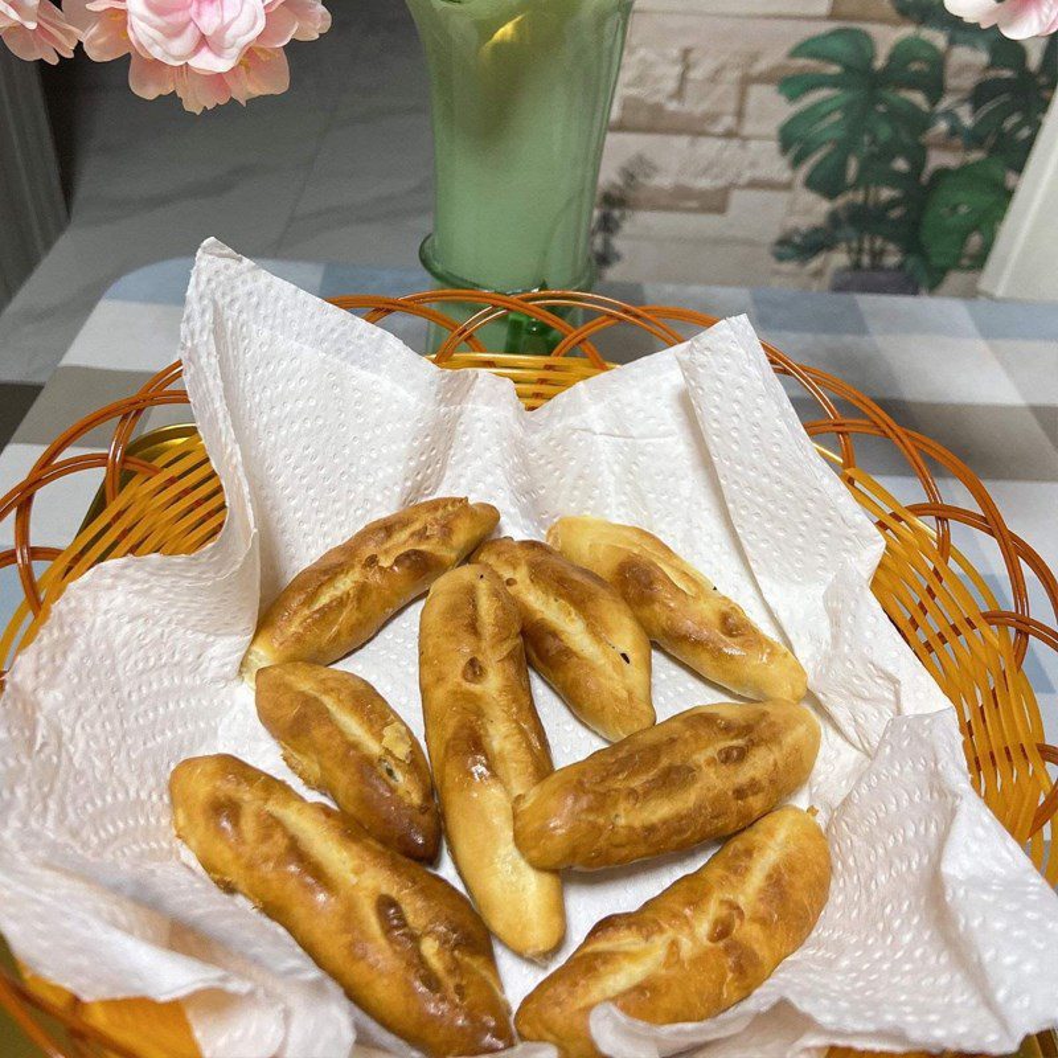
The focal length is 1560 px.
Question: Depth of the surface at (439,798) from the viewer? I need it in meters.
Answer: 0.462

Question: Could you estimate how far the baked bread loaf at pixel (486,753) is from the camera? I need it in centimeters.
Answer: 45.8

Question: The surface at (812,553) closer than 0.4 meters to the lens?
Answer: No.

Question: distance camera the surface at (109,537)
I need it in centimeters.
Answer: 48.7

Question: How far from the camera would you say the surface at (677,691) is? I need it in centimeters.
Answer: 50.2

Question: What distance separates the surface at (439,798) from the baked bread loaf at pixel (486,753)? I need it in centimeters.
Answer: 2.0

